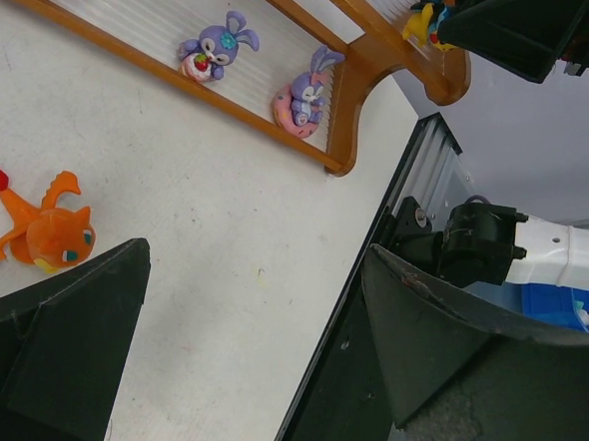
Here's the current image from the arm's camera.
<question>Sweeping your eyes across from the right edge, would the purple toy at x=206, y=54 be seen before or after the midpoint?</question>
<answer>after</answer>
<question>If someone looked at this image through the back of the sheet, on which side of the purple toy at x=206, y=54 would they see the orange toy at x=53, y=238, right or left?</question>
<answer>right</answer>
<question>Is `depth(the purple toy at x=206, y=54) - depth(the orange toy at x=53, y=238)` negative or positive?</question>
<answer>positive</answer>
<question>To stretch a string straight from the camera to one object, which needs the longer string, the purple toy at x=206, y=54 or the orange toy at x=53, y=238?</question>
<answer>the purple toy</answer>
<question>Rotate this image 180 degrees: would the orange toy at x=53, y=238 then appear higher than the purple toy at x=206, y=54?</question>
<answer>yes</answer>
